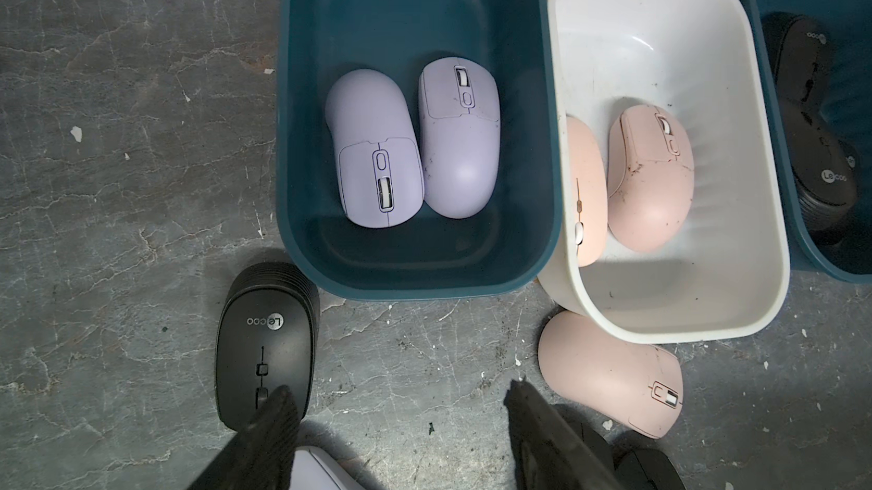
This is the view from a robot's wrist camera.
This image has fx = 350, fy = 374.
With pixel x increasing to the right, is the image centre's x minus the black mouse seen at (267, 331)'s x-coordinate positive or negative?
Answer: Positive.
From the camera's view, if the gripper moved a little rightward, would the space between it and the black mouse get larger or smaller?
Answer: Larger.
